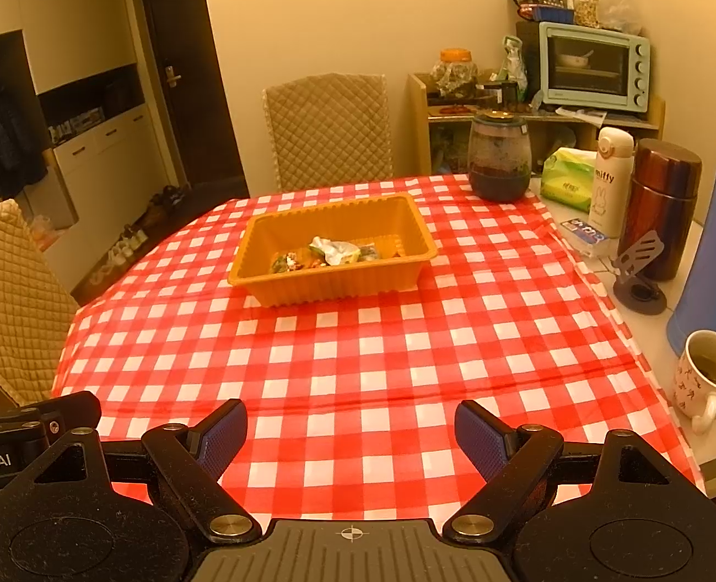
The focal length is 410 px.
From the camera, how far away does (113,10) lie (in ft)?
7.127

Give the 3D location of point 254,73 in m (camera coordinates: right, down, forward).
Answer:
(-0.414, -0.885, 1.463)

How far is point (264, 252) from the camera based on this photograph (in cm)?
66.8

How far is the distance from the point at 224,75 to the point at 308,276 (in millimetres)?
1366

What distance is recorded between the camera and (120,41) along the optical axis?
2.349m

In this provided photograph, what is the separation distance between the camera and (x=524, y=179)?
0.728 m

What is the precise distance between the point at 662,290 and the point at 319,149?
1201mm

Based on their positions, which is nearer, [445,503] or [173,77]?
[445,503]

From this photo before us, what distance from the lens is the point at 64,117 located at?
2.078 meters

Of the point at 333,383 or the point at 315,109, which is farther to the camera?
the point at 315,109

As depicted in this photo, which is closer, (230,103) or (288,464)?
(288,464)

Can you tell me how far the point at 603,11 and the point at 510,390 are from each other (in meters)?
1.436

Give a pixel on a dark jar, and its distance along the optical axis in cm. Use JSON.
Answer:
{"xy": [498, 158], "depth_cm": 70.8}

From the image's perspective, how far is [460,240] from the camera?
659 millimetres

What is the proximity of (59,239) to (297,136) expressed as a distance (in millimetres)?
1644

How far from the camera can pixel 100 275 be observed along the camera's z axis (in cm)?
222.6

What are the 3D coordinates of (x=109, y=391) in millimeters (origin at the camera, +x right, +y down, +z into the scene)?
(-333, 132, 467)

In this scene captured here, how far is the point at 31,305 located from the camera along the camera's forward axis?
89.7cm
